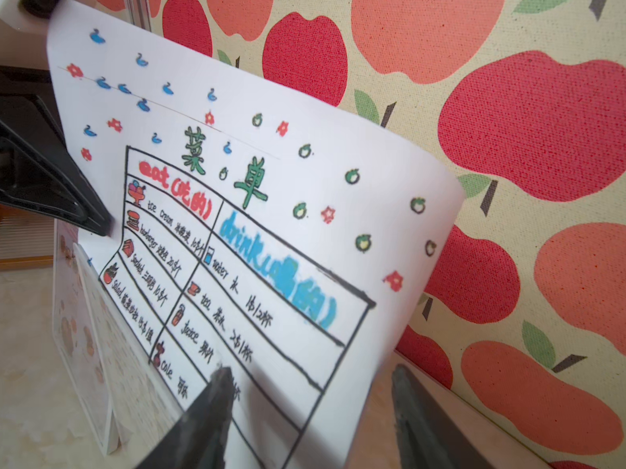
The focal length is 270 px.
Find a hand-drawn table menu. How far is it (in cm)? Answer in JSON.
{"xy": [264, 259], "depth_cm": 12.1}
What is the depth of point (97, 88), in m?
0.142
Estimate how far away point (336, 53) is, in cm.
42.3
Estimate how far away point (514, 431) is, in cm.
43.6
